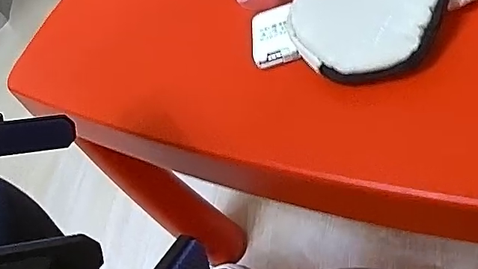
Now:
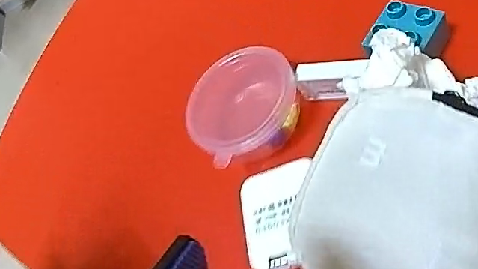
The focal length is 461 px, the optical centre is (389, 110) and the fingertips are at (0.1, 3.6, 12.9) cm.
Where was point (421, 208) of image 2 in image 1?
[375, 0]
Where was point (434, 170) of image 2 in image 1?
out of view
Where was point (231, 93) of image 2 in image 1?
out of view
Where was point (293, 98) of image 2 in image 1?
out of view
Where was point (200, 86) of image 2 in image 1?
out of view
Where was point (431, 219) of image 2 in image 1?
[382, 7]
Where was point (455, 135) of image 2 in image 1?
out of view
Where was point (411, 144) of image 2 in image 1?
out of view
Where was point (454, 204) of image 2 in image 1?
out of view
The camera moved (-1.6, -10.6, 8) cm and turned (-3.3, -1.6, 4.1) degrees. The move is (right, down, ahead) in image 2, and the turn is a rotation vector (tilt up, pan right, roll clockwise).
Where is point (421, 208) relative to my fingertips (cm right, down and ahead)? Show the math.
Match in image 1: (375, 0)
Lens distortion: small
With the camera's turn undone = (375, 0) rotated by (3.3, 1.6, -4.1) degrees = (379, -28)
Parallax in y = -28 − 208 = -236 px
Pixels from centre = -28 − 110 = -138 px
Depth = (focal length × move down − pixels from centre × move ahead) ÷ parallax = (461 × (-10.6) − (-138) × 8) ÷ (-236) = (-4886.6 − (-1104)) ÷ (-236) = -3782.6 ÷ (-236) = 16.0 cm
Right of the camera = (x − centre x) × depth ÷ focal length = (421 − 389) × 16.0 ÷ 461 = 1.1 cm
Down from the camera = (y − centre y) × depth ÷ focal length = (208 − 110) × 16.0 ÷ 461 = 3.4 cm
Offset = (right, down, depth) − fingertips = (1.1, 3.4, 16.0) − (0.1, 3.6, 12.9) = (1.0, -0.2, 3.1) cm
Would the fingertips close on that exact spot? no
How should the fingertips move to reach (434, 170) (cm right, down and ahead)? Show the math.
Match in image 1: out of view, so can't triangulate
Depth by eye ≈ 15.5 cm
Right of the camera = (x − centre x) × depth ÷ focal length = (434 − 389) × 15.5 ÷ 461 = 1.5 cm
Down from the camera = (y − centre y) × depth ÷ focal length = (170 − 110) × 15.5 ÷ 461 = 2.0 cm
Offset = (right, down, depth) − fingertips = (1.5, 2.0, 15.5) − (0.1, 3.6, 12.9) = (1.4, -1.6, 2.6) cm
Would the fingertips close on that exact spot? no
